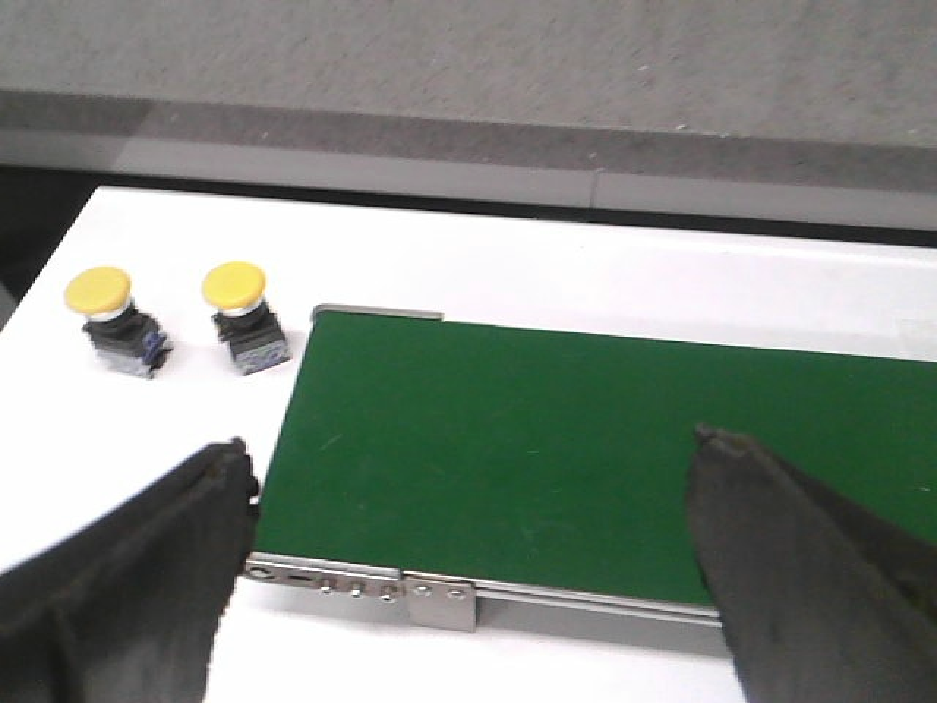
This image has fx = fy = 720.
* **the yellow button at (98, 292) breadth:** 3.6 cm
